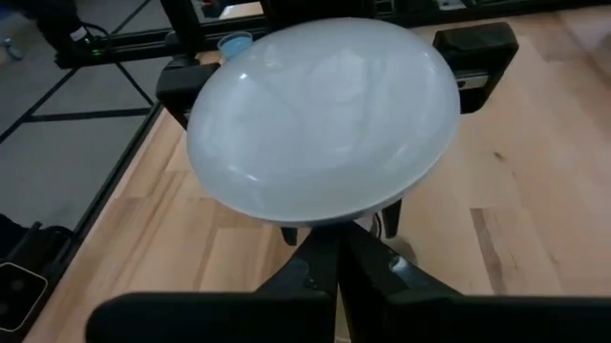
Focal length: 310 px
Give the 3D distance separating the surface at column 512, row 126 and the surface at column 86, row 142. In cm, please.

Approximately 192.7 centimetres.

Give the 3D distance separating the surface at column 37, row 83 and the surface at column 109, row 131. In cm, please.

Approximately 107.1 centimetres.

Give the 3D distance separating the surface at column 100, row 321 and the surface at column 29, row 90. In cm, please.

Approximately 289.3 centimetres.

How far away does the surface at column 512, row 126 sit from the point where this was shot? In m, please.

The depth is 0.304 metres.

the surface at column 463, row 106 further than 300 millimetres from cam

no

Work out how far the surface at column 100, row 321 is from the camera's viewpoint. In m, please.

Maybe 0.034 metres.

